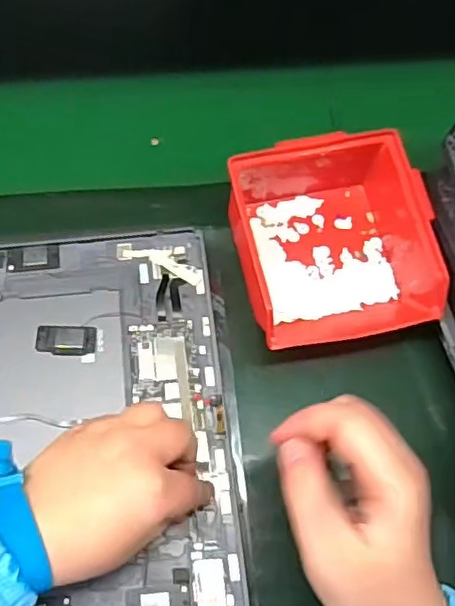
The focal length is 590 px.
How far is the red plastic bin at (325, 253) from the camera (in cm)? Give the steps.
Endpoints: (309, 137), (357, 340)
True size ≈ 14.6 cm
Size in the image = √((357 − 309)² + (340 − 137)²) = 209 px
Distance = focal length × true size / size in the image = 590 × 14.6 / 209 = 41.2 cm
